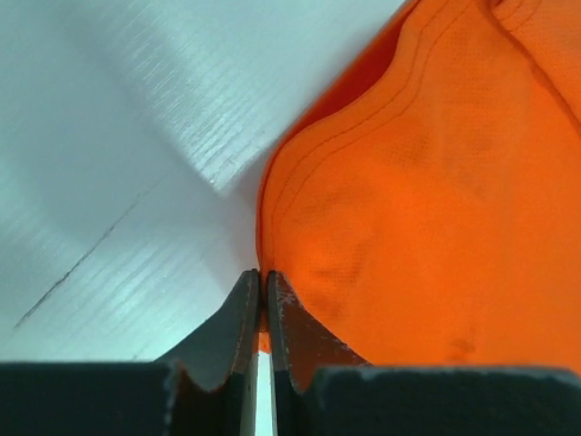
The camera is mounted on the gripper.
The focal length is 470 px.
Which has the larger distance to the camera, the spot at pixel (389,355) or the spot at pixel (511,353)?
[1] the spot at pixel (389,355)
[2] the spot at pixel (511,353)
[2] the spot at pixel (511,353)
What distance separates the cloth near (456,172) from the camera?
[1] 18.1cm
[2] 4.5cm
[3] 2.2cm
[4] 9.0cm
[1] 18.1cm
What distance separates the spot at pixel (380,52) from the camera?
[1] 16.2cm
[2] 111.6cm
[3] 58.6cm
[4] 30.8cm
[1] 16.2cm
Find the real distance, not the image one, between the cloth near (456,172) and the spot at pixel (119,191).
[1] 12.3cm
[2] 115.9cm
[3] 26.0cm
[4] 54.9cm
[1] 12.3cm
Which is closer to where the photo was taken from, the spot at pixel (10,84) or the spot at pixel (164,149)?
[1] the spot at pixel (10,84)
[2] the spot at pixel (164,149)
[1] the spot at pixel (10,84)
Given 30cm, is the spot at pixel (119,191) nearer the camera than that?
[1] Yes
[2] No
[1] Yes
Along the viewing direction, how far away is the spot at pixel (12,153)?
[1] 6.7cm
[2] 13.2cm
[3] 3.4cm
[2] 13.2cm
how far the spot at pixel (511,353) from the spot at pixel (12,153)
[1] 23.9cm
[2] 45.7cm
[1] 23.9cm
